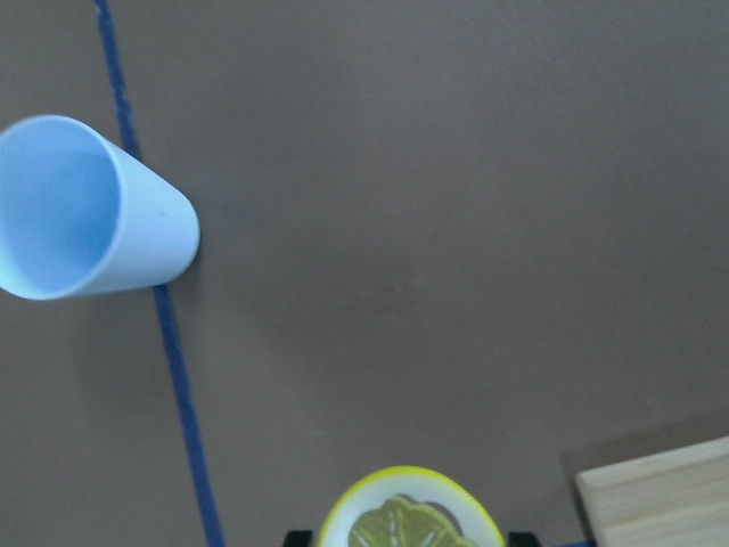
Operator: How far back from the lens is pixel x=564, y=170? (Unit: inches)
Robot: Roughly 10.3 in from the viewpoint.
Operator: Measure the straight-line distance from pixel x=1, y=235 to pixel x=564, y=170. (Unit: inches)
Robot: 10.6 in
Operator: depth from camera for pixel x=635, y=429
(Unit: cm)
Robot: Around 25.1 cm.
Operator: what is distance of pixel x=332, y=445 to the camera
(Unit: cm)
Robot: That's 27.5 cm.
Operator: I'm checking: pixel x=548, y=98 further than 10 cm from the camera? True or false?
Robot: true
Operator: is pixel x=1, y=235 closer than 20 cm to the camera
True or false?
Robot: false
